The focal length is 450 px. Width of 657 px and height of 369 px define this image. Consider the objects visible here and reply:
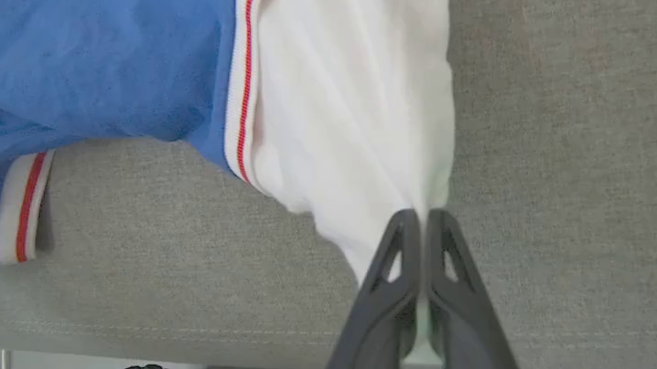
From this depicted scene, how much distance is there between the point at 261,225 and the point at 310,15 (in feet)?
0.354

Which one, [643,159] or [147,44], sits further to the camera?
[147,44]

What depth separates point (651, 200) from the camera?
0.438 ft

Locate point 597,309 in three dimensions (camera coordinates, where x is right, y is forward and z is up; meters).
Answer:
(0.094, 0.146, -0.045)

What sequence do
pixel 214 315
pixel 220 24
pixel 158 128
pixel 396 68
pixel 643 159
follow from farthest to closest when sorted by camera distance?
pixel 214 315, pixel 158 128, pixel 220 24, pixel 643 159, pixel 396 68

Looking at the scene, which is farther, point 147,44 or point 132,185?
point 132,185

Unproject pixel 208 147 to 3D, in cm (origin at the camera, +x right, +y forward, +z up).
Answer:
(-4.7, 19.3, 1.5)

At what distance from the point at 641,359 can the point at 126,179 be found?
0.238m

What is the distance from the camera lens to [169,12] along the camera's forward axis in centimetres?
19.2

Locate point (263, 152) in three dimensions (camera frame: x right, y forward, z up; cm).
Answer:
(-2.2, 16.1, 1.1)

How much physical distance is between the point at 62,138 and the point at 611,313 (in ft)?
0.822

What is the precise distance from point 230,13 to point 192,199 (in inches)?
3.64

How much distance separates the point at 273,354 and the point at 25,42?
0.188 m

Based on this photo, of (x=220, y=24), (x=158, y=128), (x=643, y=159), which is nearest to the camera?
(x=643, y=159)

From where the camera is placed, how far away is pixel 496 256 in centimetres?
15.9

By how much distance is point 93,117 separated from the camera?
20.7cm

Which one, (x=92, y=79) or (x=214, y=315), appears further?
(x=214, y=315)

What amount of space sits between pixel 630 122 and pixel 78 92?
0.216 metres

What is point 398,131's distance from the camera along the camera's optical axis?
0.104 meters

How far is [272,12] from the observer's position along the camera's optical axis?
146mm

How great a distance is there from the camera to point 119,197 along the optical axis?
0.245 metres

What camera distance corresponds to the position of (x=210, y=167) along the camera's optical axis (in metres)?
0.220

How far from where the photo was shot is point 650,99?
0.132m
